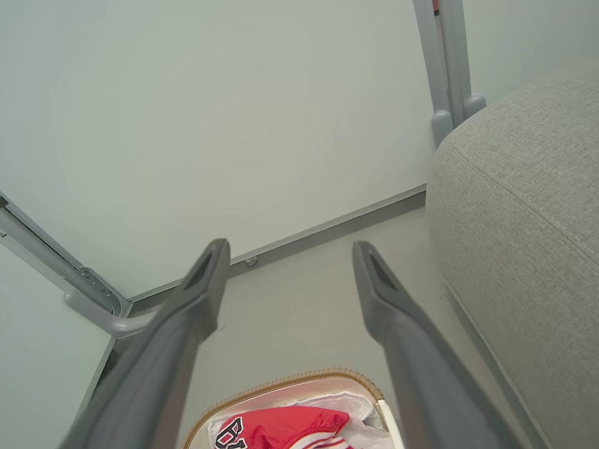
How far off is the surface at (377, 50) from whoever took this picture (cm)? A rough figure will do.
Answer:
52 cm
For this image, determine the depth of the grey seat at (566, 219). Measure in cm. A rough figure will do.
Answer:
22 cm
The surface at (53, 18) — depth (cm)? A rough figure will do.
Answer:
43 cm
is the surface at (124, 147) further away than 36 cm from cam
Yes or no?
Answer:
yes
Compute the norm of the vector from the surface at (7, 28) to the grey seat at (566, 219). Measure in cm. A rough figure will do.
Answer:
75 cm
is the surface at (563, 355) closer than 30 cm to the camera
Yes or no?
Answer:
yes
